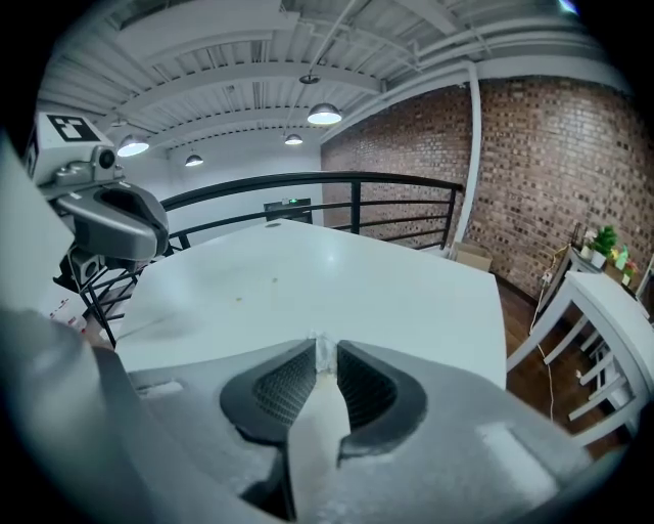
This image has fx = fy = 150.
<question>How far back from the lens is the surface at x=209, y=234?</question>
<answer>4.20 m.</answer>
<question>Give me the direct distance from the surface at x=427, y=271 to the surface at x=335, y=141.</question>
<answer>5.15 m.</answer>
<question>Depth estimate for the surface at x=283, y=339, please.</question>
<answer>0.16 m.</answer>
<question>does the surface at x=335, y=141 exceed 1.7 m in distance from the camera
(Y/N)</question>
<answer>Y.</answer>
<question>How far off is the surface at x=320, y=192 from whoever took this picture?</question>
<answer>5.67 m.</answer>
<question>Does the surface at x=427, y=271 fall at a range of less than 0.2 m from the camera? (Y/N)</question>
<answer>N.</answer>
<question>Which one is deeper in the image, the surface at x=357, y=173 or the surface at x=428, y=239?</question>
<answer>The surface at x=428, y=239.</answer>
